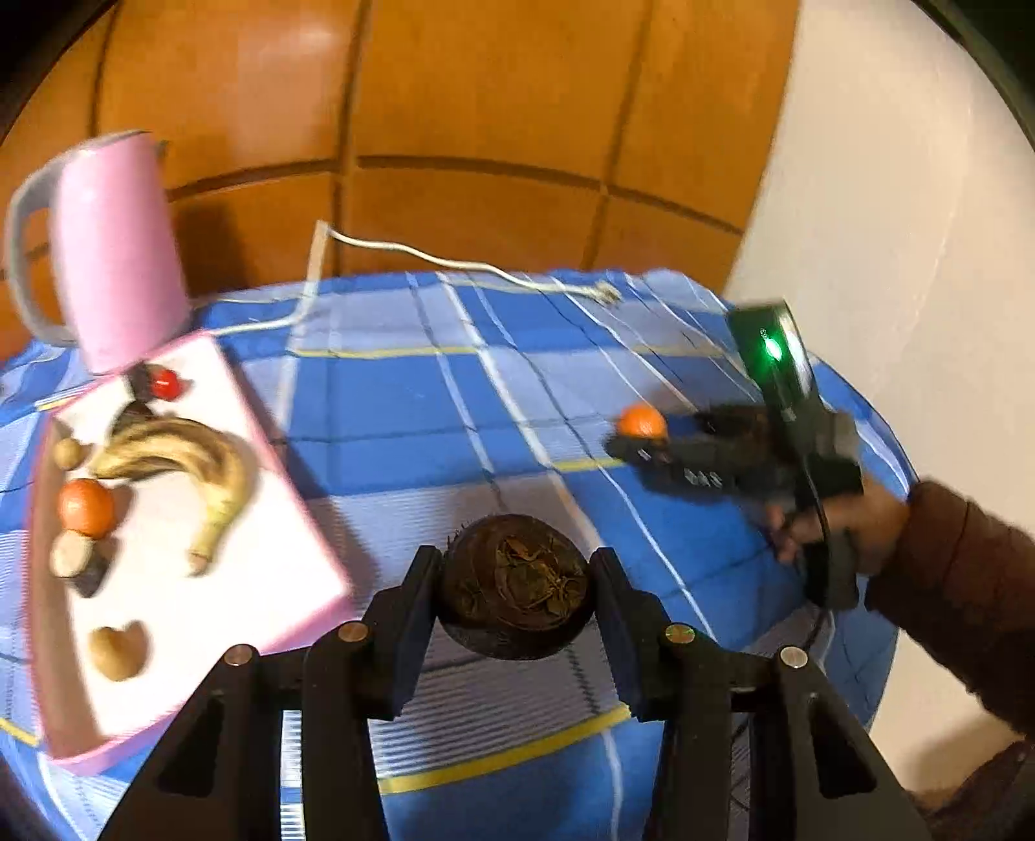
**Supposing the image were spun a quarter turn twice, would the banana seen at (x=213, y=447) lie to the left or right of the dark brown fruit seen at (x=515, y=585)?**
Right

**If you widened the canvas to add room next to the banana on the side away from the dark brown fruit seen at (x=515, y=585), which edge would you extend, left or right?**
Left

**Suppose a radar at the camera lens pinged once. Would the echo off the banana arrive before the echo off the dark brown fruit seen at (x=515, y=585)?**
No

